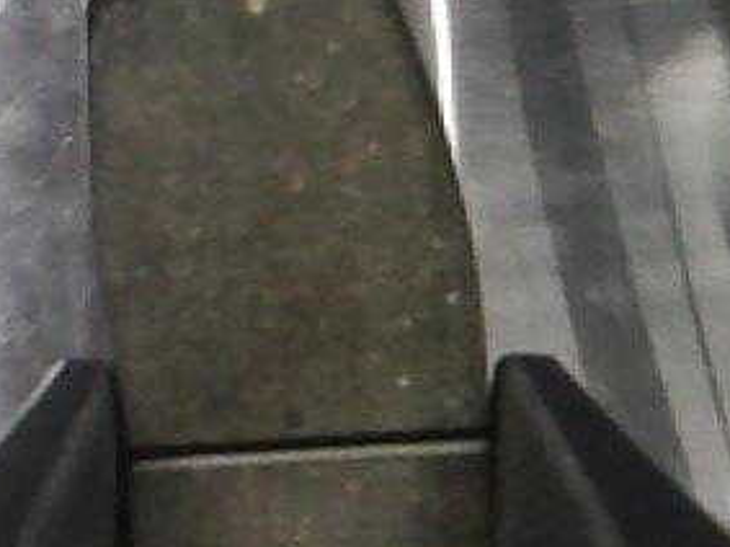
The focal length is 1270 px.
When point (718, 434) and point (290, 117) are compared by distance to the camera, the closer is point (290, 117).
Of point (579, 403) and point (81, 202), the camera is closer to point (579, 403).
Ranking point (690, 132) and point (135, 465) by depth, the farther comes out as point (690, 132).
Measured from the camera, point (638, 78) is 23.3 cm away.
Point (81, 202) and point (290, 117) sit about 11.7 cm from each other.
Taking depth into account, point (690, 132) and point (638, 78) are 1.4 cm apart.
The real-world distance between point (135, 465) and point (579, 403) is approximately 3.9 cm.
